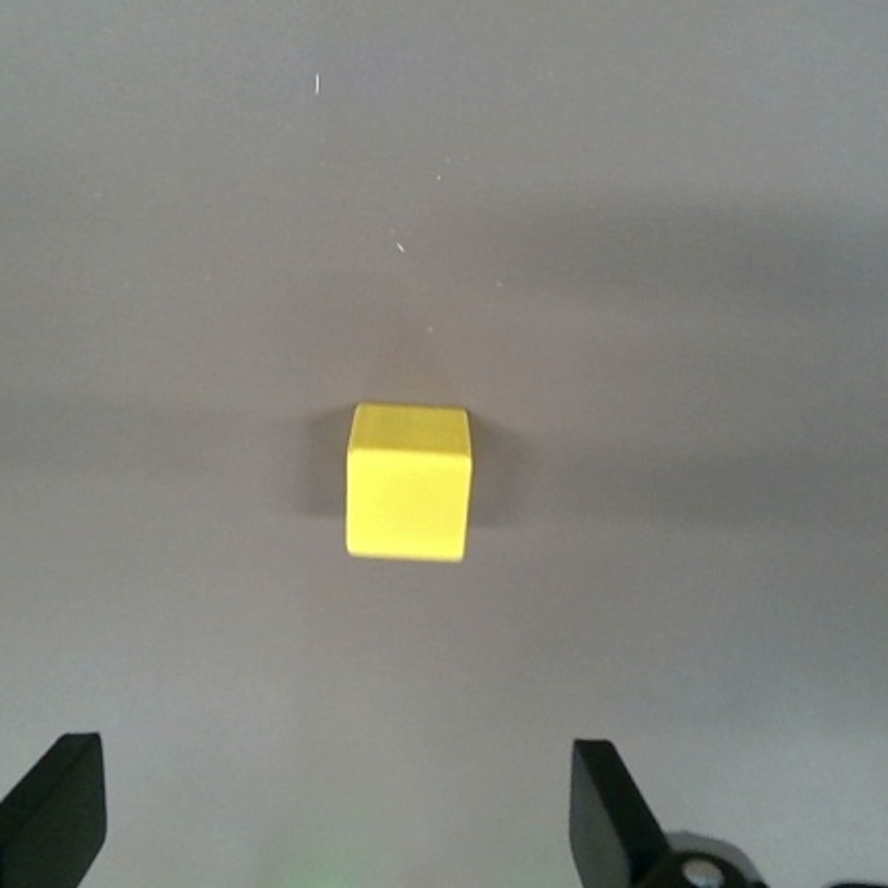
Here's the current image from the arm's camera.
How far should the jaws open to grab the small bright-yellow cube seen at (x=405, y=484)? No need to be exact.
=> The real width of the small bright-yellow cube seen at (x=405, y=484) is roughly 5 centimeters.
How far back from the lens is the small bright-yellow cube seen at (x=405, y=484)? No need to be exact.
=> The camera is separated from the small bright-yellow cube seen at (x=405, y=484) by 31 centimeters.
